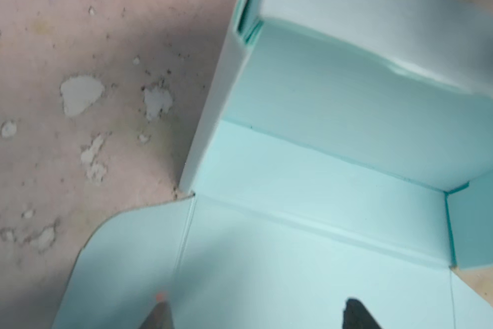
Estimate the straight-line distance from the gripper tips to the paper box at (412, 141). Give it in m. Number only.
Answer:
0.11
